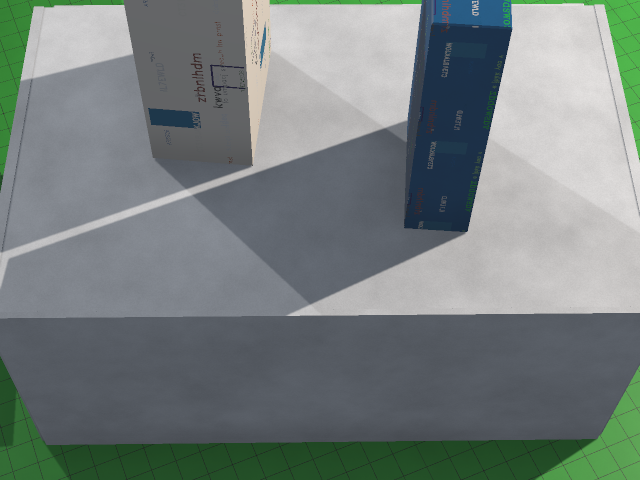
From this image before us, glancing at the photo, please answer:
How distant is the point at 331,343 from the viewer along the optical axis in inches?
25.06

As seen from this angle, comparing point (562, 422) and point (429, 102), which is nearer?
point (429, 102)

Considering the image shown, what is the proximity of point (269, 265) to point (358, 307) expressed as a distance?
0.058m

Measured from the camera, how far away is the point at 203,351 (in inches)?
25.29

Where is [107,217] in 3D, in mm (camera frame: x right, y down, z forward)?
(-126, -13, 644)

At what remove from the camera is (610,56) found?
28.35 inches

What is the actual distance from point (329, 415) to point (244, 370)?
8.5 cm

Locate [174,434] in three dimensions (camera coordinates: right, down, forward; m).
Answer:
(-0.099, 0.132, 0.741)

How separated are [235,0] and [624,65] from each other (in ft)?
1.668

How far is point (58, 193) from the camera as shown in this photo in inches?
25.73

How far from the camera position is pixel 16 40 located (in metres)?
0.963

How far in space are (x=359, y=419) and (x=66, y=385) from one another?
0.192 m

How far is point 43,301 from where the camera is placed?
2.008ft

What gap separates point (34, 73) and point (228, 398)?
0.802 feet

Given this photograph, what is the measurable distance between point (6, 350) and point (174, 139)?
15.8 cm

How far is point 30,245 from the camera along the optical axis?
2.076 feet

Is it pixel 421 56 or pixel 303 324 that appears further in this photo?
pixel 303 324

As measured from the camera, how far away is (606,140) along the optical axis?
2.235 ft

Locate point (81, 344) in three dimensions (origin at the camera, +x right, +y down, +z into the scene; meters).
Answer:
(-0.138, 0.061, 0.633)

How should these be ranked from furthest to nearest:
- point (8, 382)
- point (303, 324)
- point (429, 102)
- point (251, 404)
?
point (8, 382)
point (251, 404)
point (303, 324)
point (429, 102)

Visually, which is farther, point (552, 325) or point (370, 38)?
point (370, 38)

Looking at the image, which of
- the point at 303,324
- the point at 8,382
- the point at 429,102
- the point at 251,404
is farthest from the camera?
the point at 8,382

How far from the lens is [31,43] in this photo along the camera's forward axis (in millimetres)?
720
